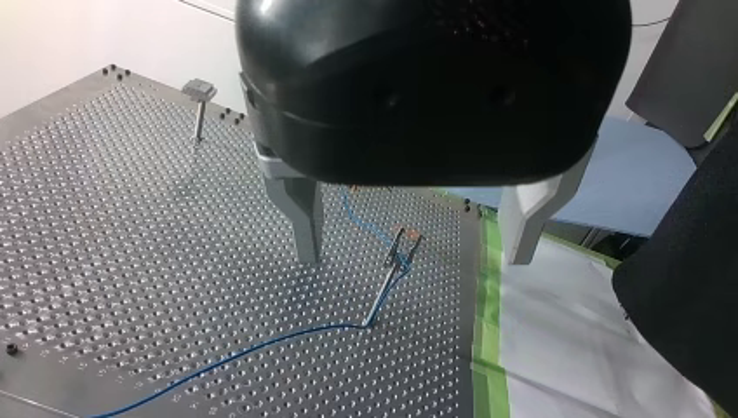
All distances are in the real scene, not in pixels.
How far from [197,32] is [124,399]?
121.8 centimetres

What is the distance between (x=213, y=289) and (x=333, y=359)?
0.180 m

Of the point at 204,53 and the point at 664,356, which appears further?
the point at 204,53

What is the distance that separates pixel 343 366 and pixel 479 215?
0.540 m

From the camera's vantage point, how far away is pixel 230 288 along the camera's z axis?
0.697 m

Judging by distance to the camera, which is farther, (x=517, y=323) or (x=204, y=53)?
(x=204, y=53)

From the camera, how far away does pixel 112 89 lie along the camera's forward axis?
1001 mm

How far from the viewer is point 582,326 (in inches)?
35.65

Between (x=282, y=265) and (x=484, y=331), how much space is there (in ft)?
1.041

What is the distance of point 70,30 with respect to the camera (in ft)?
5.064

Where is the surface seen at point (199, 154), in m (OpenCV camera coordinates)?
(-0.307, -0.125, 0.925)

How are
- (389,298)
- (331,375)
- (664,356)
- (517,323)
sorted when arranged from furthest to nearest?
(664,356), (517,323), (389,298), (331,375)

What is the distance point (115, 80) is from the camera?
102.9 cm

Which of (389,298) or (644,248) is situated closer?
(389,298)

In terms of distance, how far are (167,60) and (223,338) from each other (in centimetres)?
118.2

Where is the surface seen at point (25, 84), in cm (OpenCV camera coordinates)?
(-110.0, -44.3, 166.4)

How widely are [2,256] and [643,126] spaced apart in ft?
4.811

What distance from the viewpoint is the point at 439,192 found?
1.110m

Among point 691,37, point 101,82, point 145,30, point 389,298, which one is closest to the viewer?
point 389,298

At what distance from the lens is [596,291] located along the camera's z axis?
3.328ft

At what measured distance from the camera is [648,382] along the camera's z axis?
33.40 inches

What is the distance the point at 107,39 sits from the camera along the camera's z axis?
60.57 inches

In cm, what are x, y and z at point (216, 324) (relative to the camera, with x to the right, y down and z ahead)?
(-19.1, 12.0, 64.0)
